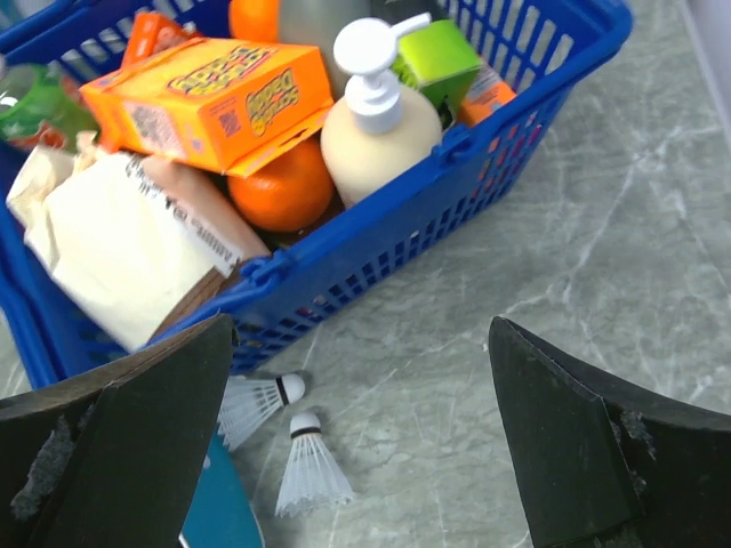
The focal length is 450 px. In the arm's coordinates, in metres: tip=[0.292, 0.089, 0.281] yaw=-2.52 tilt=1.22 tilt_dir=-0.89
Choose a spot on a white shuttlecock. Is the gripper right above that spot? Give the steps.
White shuttlecock: at (313, 482)
Going straight down, the gripper lands at: (419, 392)
Gap right in the image ~ -0.086 m
Gap up in the image ~ -0.074 m
Image right, in the arm's axes = (cos(yaw), sin(yaw)) = (cos(-2.52), sin(-2.52)) = (-0.813, -0.582)
Image up, in the arm's axes = (-sin(yaw), cos(yaw)) = (0.582, -0.813)
Move = gap right * image right + gap up * image up = -0.086 * (-0.813, -0.582) + (-0.074) * (0.582, -0.813) = (0.027, 0.110) m
Goal = tip + move = (0.292, 0.089) + (0.027, 0.110) = (0.319, 0.199) m
Distance to move = sqrt(0.027**2 + 0.110**2) = 0.113 m
Lined up (within 0.02 m)? 0.113 >= 0.02, so no
